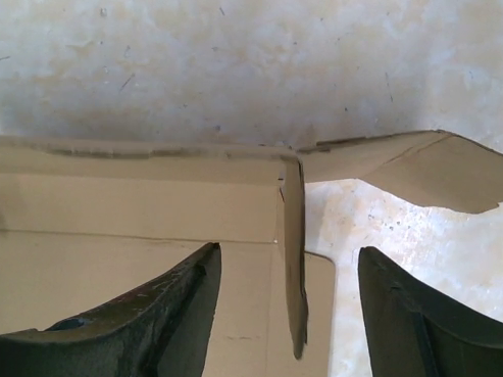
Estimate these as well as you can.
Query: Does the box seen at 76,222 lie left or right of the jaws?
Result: Left
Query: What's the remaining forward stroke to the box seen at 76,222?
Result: 12.2 cm
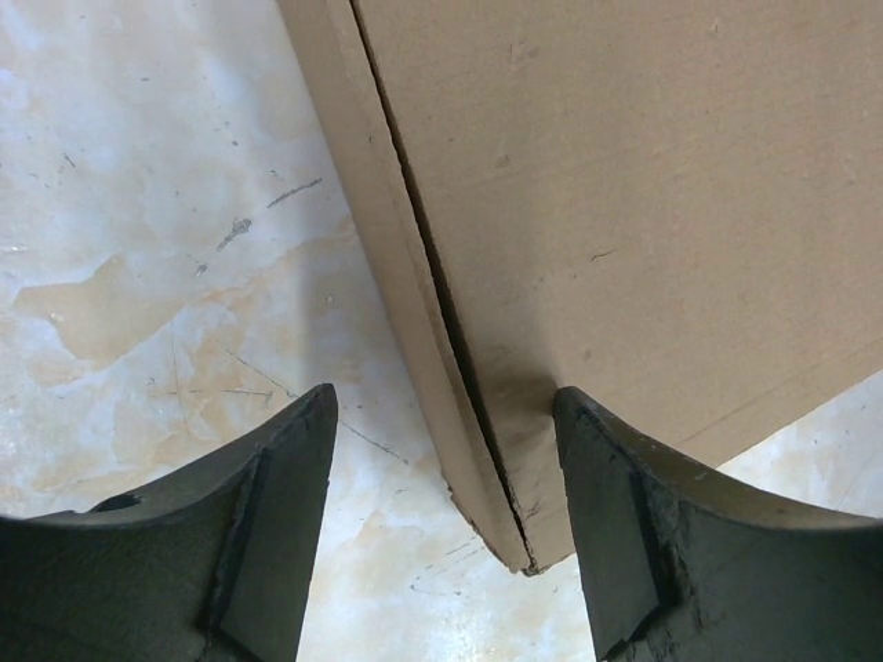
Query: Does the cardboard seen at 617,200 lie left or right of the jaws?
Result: Right
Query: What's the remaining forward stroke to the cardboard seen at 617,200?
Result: 4.4 cm
